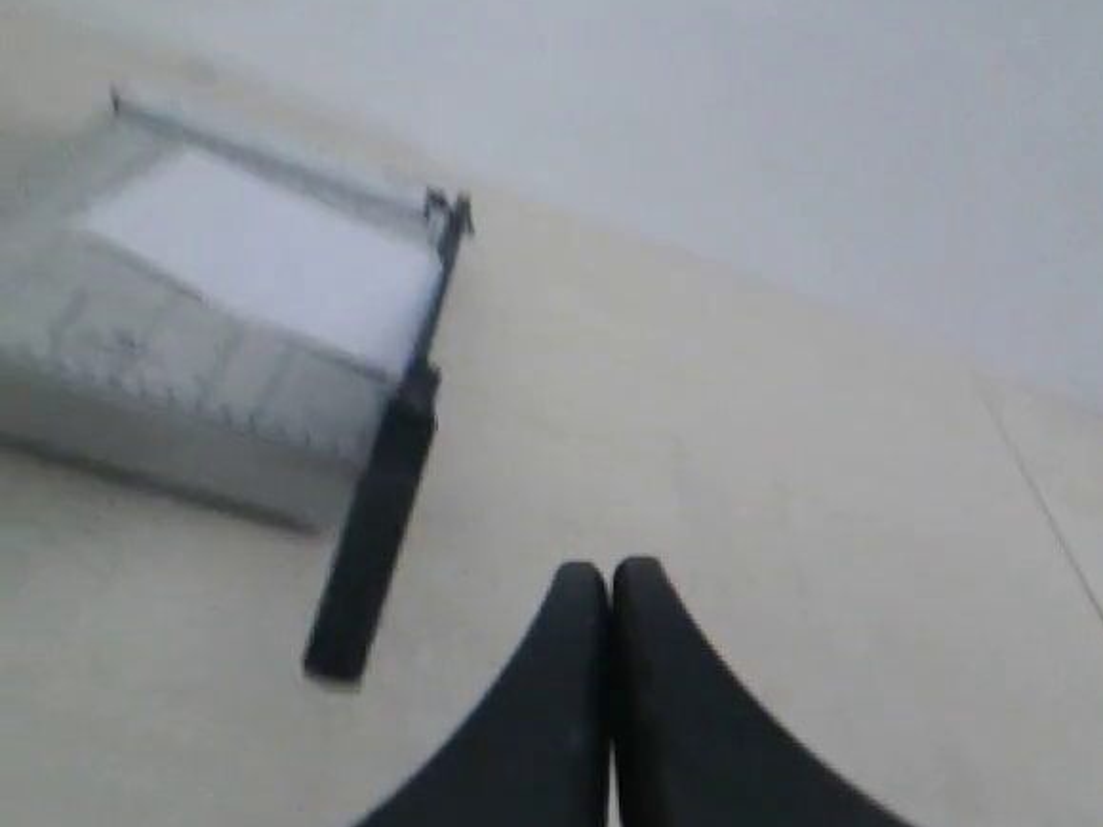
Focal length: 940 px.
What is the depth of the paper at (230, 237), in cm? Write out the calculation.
Physical span ≈ 15.1 cm
Edges: (120, 191), (423, 318)
Apparent span = sqrt((423 - 120)^2 + (318 - 191)^2) = 329 px
Depth = focal length * physical span / apparent span = 940 * 15.1 / 329 = 43.1 cm
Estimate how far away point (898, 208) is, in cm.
67.3
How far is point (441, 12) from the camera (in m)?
0.61
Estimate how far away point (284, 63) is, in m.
0.64
